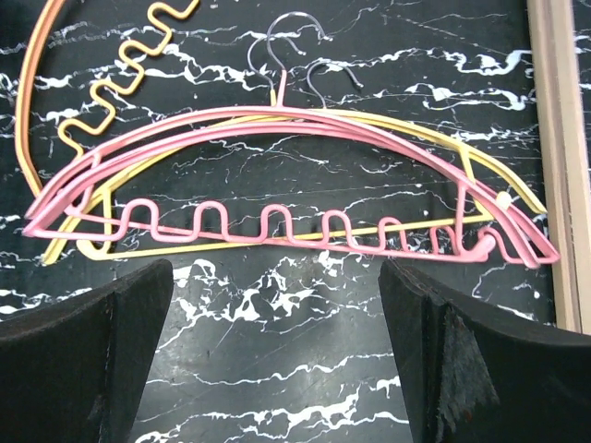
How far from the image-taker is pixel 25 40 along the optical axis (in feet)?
1.136

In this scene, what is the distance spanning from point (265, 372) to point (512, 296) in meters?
0.233

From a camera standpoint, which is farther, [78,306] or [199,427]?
[199,427]

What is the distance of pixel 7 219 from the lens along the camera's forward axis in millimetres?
321

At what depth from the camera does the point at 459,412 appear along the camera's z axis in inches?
3.21

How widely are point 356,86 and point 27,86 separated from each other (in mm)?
308

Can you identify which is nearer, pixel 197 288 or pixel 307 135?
pixel 197 288

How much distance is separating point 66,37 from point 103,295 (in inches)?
14.28

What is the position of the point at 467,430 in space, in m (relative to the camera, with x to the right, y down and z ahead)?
(0.038, 0.046, 0.080)

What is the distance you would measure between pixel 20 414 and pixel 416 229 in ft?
1.036

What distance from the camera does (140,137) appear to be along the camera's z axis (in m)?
0.319

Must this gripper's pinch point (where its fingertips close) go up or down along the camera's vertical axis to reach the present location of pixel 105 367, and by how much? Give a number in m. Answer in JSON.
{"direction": "down", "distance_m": 0.021}

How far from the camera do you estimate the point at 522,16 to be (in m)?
0.373

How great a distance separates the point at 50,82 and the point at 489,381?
418 mm

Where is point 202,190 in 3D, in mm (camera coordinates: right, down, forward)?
(-86, -31, 332)

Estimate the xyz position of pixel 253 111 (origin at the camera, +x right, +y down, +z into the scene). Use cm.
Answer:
(-3.7, -9.8, 31.1)

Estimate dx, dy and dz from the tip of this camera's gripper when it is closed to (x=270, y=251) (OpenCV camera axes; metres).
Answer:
(-0.015, 0.007, 0.178)

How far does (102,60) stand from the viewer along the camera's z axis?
346 mm

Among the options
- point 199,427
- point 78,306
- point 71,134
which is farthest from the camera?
point 71,134

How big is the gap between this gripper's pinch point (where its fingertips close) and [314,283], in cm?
18.0

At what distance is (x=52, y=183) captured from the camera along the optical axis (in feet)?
1.016

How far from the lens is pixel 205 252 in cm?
32.3

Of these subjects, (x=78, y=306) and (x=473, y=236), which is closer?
(x=78, y=306)

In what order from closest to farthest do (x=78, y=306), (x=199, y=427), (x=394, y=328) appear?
(x=78, y=306), (x=394, y=328), (x=199, y=427)

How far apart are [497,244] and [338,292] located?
0.157 m

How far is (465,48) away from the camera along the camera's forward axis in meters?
0.365

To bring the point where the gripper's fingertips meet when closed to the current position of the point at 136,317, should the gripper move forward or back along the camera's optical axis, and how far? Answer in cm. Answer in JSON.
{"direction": "back", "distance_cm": 3.6}
